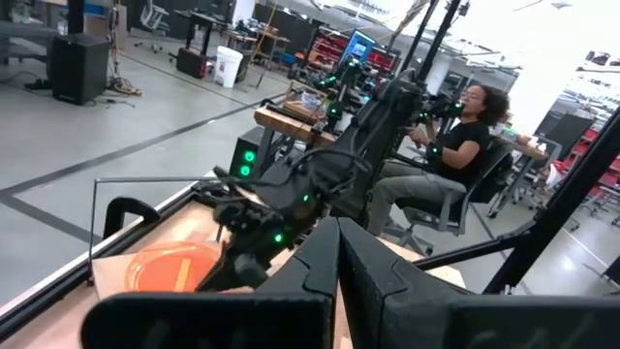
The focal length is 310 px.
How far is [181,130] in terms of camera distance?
3.246 metres

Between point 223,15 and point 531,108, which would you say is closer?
point 531,108

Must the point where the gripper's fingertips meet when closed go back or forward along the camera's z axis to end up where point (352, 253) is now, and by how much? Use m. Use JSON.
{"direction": "back", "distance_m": 0.029}

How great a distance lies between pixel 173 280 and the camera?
18.50 inches

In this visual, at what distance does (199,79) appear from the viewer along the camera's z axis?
510.8 centimetres

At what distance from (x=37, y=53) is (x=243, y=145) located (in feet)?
8.245

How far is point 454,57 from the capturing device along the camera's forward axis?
4327 mm

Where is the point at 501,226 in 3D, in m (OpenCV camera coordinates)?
(2.223, 0.579, 3.659)

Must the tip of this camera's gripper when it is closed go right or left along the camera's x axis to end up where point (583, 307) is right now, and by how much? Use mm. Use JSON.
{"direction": "right", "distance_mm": 21}

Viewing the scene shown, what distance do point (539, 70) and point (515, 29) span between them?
2.041 feet

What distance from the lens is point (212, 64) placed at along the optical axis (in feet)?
16.372

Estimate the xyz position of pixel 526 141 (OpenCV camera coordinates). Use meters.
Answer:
(2.434, -0.409, 3.530)

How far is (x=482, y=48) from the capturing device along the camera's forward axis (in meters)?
4.193

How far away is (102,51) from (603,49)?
5.759 m

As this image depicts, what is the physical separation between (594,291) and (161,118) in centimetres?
464.9

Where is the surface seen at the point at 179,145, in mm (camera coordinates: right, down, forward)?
(-1242, -292, 2932)

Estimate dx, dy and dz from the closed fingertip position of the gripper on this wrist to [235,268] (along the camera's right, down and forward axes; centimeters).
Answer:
(-11.0, 9.9, 29.8)

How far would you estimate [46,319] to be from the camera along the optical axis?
0.406 metres

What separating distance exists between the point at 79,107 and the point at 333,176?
3.386 meters

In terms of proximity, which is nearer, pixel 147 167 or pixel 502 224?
pixel 147 167

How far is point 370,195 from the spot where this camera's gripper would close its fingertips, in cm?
57.9

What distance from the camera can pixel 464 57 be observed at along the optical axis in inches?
169.59

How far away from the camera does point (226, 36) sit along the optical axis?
4.946m

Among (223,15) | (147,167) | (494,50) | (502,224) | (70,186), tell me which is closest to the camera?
(70,186)

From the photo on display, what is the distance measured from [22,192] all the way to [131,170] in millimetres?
656

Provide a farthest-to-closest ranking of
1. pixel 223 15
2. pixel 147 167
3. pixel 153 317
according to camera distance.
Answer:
1. pixel 223 15
2. pixel 147 167
3. pixel 153 317

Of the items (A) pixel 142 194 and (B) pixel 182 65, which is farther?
(B) pixel 182 65
